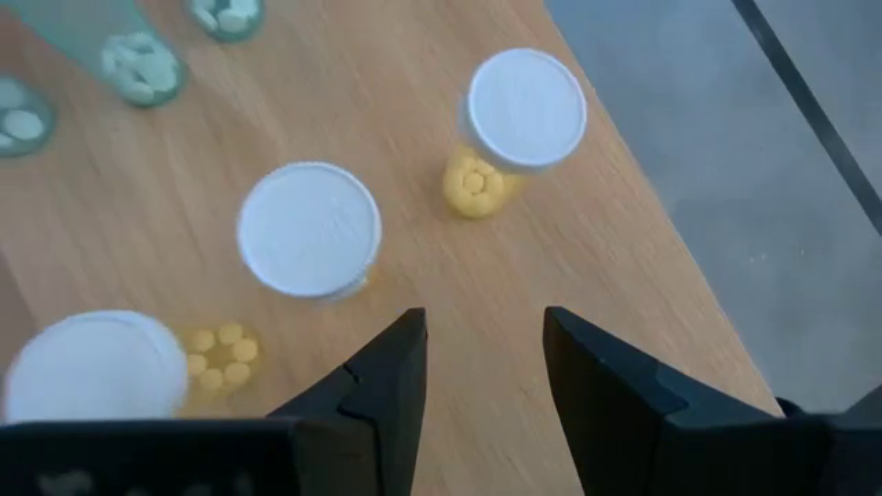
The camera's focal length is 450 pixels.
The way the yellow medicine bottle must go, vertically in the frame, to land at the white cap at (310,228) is down.
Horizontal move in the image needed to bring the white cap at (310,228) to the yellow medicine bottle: right.
